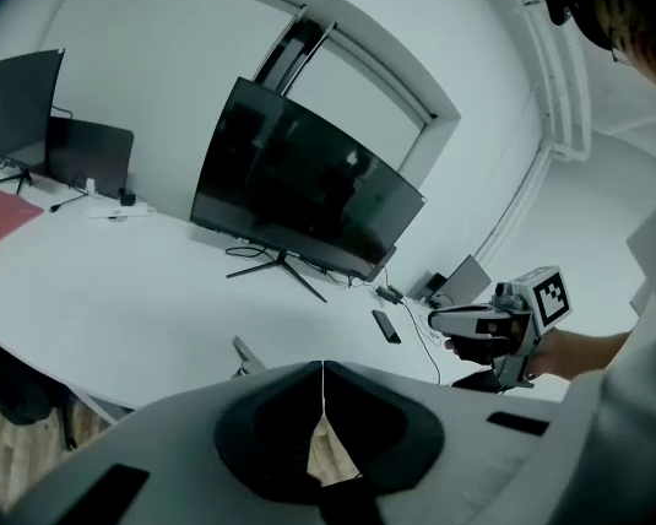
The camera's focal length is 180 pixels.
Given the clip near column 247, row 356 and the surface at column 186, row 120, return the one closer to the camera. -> clip near column 247, row 356
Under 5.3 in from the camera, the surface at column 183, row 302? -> No
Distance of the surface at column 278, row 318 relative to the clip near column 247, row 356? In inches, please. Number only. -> 5.7
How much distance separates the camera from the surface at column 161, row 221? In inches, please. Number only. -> 19.0
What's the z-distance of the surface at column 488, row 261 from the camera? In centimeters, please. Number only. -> 140.0
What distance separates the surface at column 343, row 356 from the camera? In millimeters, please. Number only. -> 457
